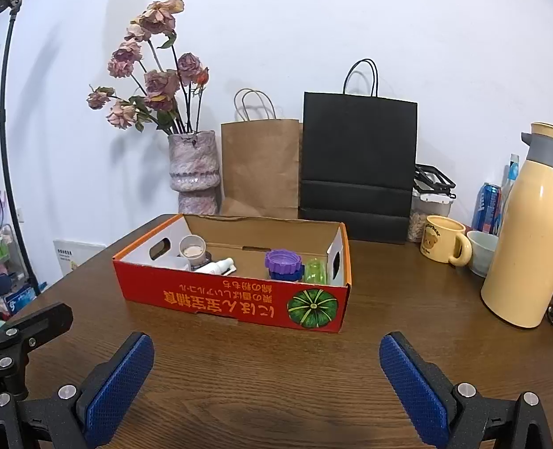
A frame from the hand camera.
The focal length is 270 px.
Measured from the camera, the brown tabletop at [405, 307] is 35.6 centimeters away.
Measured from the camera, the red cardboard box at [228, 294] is 31.4 centimeters away.
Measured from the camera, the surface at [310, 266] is 41.6 centimeters away.
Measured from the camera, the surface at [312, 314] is 30.3 centimeters away.
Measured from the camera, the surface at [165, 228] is 47.7 centimeters away.
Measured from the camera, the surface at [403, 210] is 56.0 centimeters away.
